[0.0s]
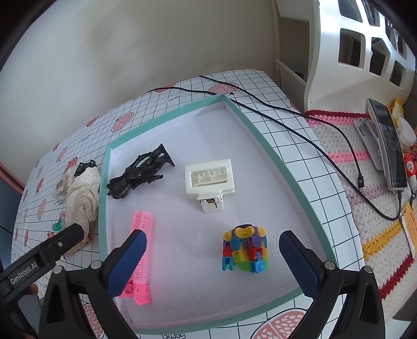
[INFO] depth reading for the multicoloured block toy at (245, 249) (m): 0.12
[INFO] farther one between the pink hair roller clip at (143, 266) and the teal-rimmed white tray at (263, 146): teal-rimmed white tray
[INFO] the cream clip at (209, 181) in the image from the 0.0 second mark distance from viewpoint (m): 0.17
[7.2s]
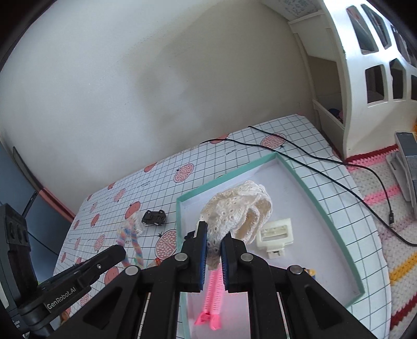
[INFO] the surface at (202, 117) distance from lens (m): 0.53
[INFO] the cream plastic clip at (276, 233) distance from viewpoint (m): 0.20
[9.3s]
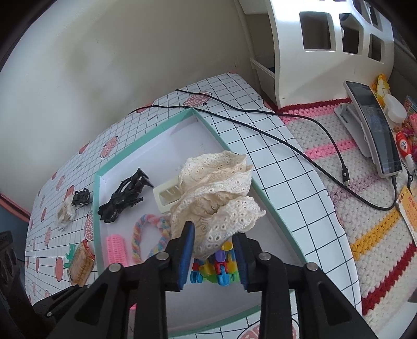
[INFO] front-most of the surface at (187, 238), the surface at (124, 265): surface at (187, 238)
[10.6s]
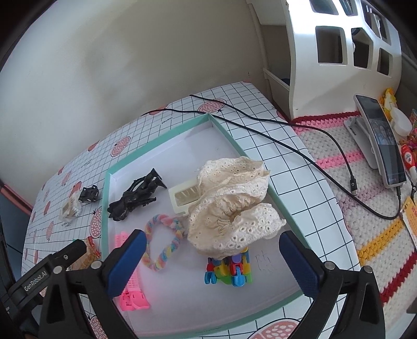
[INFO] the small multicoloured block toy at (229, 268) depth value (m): 0.12
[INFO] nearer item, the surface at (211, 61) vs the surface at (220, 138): surface at (220, 138)
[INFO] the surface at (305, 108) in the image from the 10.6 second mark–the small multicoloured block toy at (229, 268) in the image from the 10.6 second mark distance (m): 0.27
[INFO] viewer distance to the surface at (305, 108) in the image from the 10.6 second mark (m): 0.22
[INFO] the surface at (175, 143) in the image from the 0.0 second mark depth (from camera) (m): 0.24
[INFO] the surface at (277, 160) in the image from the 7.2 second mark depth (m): 0.30
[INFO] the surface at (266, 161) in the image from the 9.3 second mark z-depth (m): 0.20
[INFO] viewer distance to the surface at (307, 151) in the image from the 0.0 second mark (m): 0.19
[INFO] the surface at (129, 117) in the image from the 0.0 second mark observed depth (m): 0.34
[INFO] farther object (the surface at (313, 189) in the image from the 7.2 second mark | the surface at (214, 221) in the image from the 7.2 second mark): surface at (313, 189) in the image from the 7.2 second mark
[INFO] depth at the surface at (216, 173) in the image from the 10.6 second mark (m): 0.17
